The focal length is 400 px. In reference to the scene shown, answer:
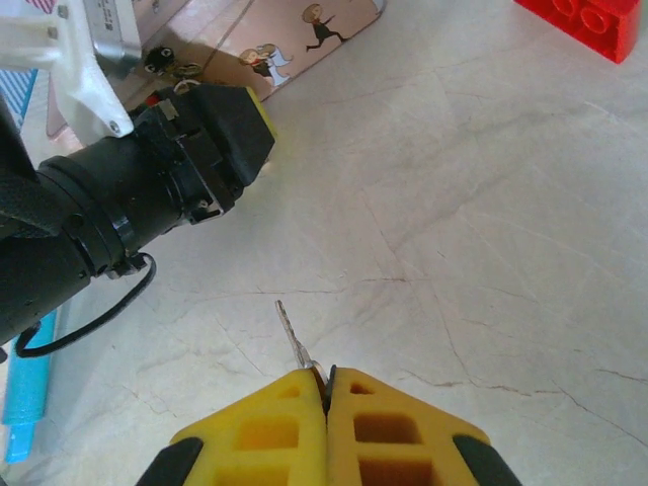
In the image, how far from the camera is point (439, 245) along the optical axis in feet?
0.648

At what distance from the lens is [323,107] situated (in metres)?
0.257

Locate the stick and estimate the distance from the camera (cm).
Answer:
(28, 390), 37.0 cm

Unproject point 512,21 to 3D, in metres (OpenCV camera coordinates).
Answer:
(0.097, -0.112, 0.197)

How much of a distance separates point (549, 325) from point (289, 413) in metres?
0.138

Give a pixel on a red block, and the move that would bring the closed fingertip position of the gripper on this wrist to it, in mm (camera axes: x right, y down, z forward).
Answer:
(587, 25), offset (113, -128, 75)

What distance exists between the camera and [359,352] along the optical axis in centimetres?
21.1

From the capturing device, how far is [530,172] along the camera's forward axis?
0.180 m

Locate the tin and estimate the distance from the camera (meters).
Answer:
(304,30), 0.253 meters

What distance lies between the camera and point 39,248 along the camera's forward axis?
157 millimetres

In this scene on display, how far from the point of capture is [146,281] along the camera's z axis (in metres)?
0.305

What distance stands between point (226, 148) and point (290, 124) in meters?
0.074

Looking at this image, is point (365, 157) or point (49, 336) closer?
point (365, 157)

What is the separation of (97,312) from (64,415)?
0.100 m

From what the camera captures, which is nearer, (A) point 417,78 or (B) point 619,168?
(B) point 619,168

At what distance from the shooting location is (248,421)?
0.070m

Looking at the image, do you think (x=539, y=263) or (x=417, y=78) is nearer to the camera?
(x=539, y=263)

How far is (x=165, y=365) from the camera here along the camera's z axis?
298 millimetres

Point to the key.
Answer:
(295, 335)

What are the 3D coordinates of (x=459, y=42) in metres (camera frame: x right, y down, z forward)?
(0.075, -0.109, 0.212)

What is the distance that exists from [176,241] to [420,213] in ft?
0.660
